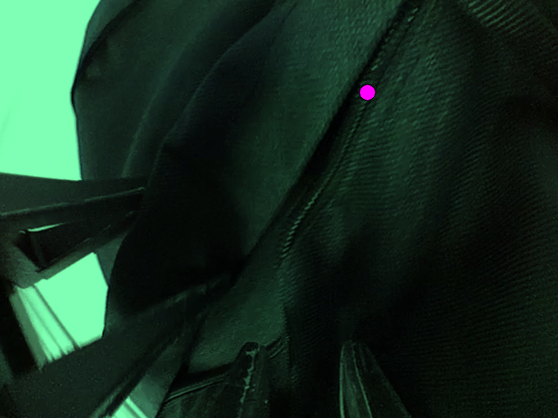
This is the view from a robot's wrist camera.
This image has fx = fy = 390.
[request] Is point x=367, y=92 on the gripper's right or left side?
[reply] right
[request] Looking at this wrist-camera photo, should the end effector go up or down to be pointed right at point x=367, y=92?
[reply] up
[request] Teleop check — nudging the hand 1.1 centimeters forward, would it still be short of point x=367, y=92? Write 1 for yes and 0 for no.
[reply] 1
